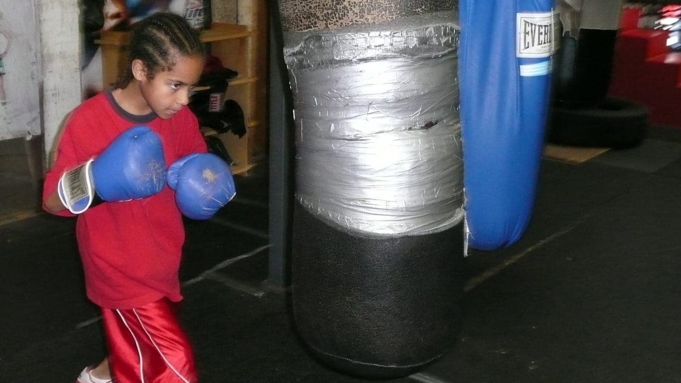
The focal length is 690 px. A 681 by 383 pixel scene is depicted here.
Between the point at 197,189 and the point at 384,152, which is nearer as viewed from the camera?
the point at 384,152

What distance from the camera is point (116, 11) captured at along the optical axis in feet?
12.9

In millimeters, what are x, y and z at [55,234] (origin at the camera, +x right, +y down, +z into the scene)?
(-1467, 220, 3562)

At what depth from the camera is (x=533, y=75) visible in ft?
6.94

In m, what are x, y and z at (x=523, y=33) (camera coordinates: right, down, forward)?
(0.55, -0.47, 2.06)

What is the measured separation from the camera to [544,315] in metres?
2.78

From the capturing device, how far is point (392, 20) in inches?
55.9

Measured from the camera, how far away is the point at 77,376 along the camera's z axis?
2293 mm

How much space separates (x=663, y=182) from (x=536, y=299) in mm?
2237

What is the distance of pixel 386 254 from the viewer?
148 centimetres

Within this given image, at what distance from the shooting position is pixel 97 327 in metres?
2.62

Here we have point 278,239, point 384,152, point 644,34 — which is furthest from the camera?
point 644,34

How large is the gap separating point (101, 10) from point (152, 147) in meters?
2.55

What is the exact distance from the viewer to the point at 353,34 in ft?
4.66

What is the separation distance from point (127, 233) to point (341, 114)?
688 millimetres

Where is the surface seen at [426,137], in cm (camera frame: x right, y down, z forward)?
(18, -11, 147)

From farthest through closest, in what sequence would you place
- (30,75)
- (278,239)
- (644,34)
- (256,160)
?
1. (644,34)
2. (256,160)
3. (30,75)
4. (278,239)

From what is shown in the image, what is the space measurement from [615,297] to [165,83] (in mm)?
2165

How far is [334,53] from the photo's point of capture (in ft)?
4.73

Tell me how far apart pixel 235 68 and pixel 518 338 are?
274cm

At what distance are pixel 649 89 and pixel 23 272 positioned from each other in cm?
527

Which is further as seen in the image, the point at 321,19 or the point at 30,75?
the point at 30,75

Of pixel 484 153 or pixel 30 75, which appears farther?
pixel 30 75
